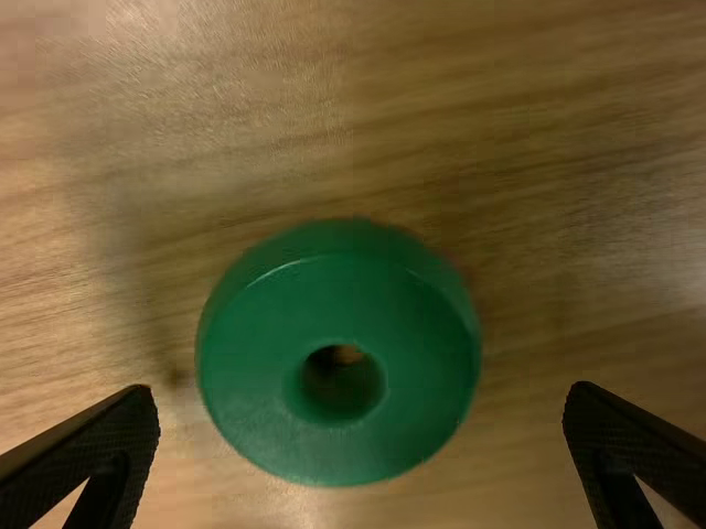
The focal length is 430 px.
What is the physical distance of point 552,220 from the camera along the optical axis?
0.297 ft

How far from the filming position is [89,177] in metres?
0.08

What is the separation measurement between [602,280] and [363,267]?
59 millimetres

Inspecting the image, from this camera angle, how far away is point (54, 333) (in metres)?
0.09

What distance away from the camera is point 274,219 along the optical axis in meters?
0.09

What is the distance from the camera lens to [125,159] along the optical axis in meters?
0.08

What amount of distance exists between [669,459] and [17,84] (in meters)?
0.12

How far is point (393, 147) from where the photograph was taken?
8.3 centimetres

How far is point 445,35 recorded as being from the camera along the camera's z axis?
0.252ft

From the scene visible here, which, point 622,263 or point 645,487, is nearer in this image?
point 622,263

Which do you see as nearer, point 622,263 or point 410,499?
point 622,263

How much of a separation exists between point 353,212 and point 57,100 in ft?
0.19

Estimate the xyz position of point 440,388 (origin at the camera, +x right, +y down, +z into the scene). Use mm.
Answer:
(16, 24, 81)

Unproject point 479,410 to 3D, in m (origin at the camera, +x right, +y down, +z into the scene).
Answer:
(0.031, 0.037, 0.108)

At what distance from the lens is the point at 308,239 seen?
3.08 inches

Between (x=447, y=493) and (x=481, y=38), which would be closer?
(x=481, y=38)

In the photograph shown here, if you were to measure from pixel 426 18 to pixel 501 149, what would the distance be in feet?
0.09
